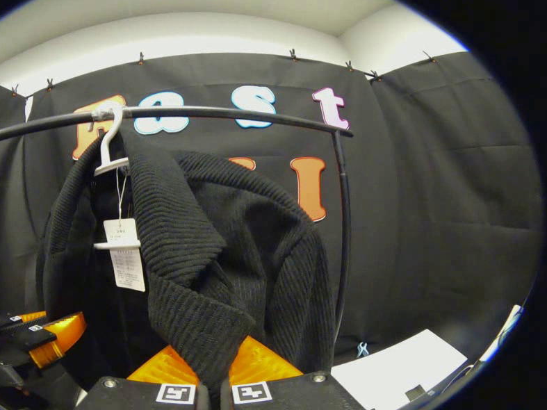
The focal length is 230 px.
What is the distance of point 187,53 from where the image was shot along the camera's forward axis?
2.982ft

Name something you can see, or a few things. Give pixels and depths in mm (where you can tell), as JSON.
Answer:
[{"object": "garment", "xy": [219, 258]}, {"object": "hanger", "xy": [105, 150]}, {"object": "rail", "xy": [213, 113], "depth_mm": 286}]

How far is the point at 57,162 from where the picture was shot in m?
0.688

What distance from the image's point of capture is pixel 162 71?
33.89 inches

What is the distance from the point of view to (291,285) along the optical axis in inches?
6.69

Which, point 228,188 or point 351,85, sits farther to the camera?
point 351,85

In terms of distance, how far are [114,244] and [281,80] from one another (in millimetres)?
1182

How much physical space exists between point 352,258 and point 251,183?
112.0 centimetres

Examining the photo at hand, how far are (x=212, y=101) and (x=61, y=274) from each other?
100.3 centimetres

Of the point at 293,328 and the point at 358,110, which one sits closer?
the point at 293,328

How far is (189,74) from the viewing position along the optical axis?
0.894m

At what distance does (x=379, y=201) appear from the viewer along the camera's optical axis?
1.188 meters

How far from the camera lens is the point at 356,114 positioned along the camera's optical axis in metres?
1.170

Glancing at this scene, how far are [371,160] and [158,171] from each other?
1.246 meters

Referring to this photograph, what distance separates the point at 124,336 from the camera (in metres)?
0.207

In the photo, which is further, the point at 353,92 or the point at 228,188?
the point at 353,92

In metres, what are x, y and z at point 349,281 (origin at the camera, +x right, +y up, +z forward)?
(0.455, -0.466, 1.147)

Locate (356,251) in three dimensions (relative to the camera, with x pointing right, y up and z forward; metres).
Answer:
(0.474, -0.274, 1.149)
